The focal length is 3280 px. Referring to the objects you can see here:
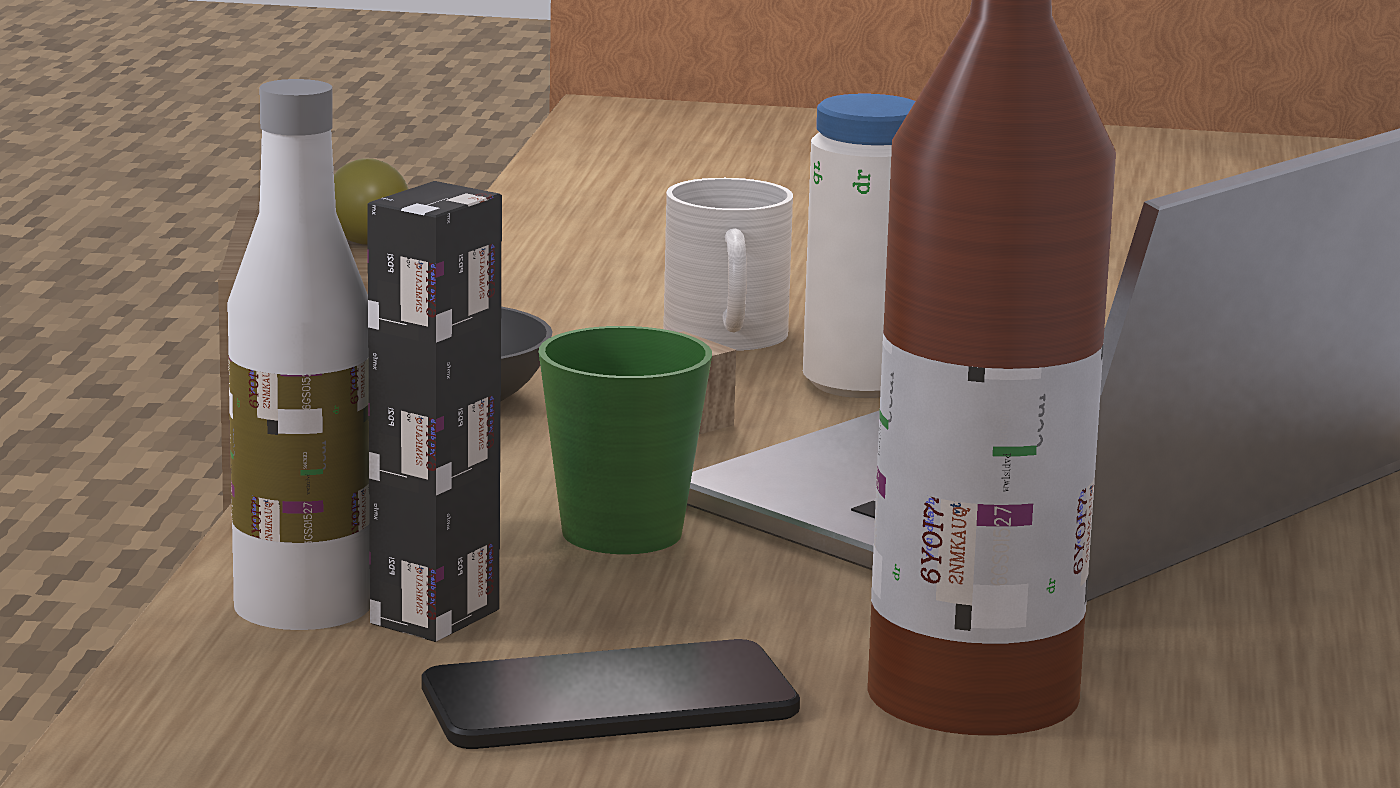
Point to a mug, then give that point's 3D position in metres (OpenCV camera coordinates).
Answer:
(728, 261), at (0.015, -0.071, 1.755)

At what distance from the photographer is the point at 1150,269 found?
1.35 metres

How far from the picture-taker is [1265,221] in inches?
55.28

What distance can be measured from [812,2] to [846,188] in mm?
669

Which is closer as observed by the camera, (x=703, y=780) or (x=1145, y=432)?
(x=703, y=780)

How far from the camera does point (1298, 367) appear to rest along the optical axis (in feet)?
4.91

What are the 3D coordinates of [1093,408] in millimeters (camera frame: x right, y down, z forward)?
(156, 6, 1301)

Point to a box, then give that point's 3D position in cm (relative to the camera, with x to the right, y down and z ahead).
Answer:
(434, 407), at (-11.0, 0.6, 136.3)

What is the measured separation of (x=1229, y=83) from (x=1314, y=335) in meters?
0.84

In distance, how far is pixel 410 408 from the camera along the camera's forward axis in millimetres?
1370

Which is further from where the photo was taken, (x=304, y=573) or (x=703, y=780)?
(x=304, y=573)

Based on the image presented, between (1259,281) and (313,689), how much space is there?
1.458 feet

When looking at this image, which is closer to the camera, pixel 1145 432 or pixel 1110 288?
pixel 1145 432

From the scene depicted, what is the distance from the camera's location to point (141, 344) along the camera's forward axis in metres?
4.17

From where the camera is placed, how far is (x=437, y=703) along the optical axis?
1317mm

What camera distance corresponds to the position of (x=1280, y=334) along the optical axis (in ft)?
4.81

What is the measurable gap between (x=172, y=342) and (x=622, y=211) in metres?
2.20

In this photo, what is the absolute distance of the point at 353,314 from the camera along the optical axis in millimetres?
1375

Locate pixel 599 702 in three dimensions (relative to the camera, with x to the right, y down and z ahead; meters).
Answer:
(-0.040, 0.124, 1.320)
